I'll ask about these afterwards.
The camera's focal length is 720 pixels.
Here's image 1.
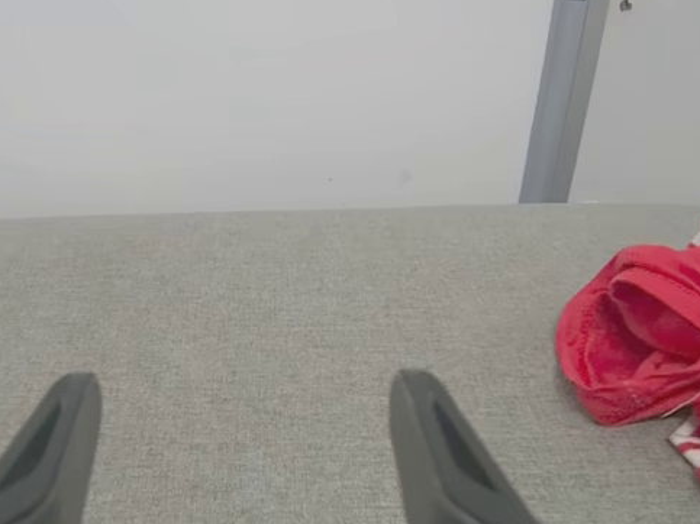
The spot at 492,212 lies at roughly 18.6 inches from the camera.
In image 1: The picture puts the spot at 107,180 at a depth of 24.4 inches.
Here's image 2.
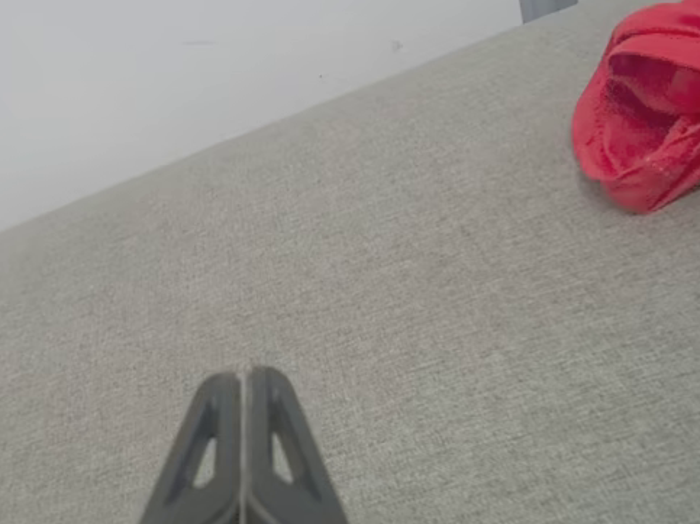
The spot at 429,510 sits 7.7 inches from the camera.
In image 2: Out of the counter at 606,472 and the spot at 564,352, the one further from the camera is the spot at 564,352.
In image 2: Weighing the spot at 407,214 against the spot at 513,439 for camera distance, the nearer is the spot at 513,439.
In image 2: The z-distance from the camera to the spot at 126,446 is 9.3 inches.
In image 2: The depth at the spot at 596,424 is 8.0 inches.
